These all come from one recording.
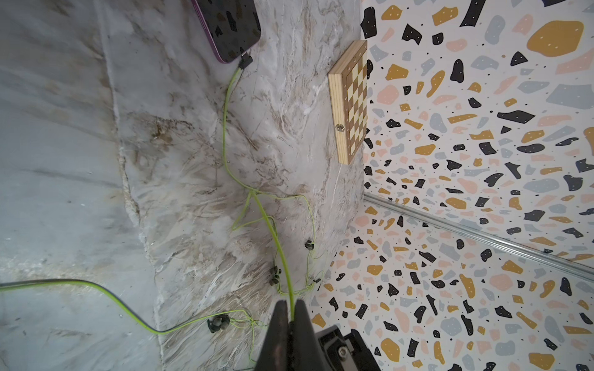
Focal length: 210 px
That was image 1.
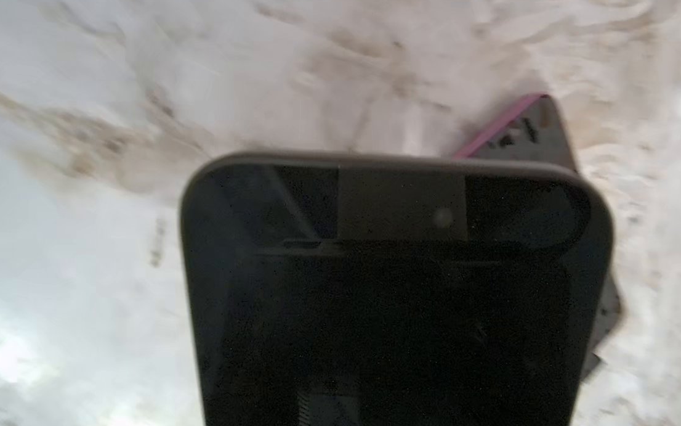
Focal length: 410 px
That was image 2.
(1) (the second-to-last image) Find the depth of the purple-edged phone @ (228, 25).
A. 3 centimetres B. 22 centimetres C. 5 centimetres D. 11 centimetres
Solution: B
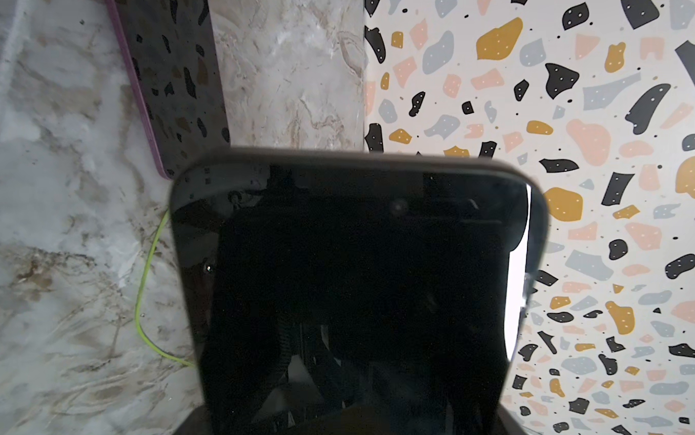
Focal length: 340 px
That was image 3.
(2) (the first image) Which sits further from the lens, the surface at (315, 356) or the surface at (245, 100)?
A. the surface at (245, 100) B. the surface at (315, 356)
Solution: A
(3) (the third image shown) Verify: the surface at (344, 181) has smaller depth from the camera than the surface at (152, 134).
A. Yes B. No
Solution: A
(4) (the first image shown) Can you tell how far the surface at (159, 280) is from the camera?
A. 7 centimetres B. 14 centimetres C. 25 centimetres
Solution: C
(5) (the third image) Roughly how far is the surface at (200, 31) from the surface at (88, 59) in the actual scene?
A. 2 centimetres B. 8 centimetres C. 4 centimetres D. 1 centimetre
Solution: B
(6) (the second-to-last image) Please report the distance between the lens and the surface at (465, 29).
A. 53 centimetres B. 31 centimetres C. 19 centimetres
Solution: C
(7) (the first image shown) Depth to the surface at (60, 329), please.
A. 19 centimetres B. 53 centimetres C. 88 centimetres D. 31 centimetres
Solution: A
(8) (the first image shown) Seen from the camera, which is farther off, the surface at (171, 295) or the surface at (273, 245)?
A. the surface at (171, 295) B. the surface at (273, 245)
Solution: B
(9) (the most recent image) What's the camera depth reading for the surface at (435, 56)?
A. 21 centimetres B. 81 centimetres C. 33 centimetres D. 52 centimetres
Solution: D
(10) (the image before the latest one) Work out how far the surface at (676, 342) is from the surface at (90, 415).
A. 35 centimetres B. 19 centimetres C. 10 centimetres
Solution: A
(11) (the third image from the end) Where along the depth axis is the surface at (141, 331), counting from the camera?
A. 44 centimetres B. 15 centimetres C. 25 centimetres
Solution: C
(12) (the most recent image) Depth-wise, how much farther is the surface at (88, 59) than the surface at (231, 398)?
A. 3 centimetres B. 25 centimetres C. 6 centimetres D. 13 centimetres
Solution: D
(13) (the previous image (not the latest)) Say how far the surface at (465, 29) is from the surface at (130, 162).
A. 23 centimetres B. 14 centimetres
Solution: B
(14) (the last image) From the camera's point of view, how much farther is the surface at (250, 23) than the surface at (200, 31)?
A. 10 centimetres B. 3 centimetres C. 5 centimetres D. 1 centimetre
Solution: C
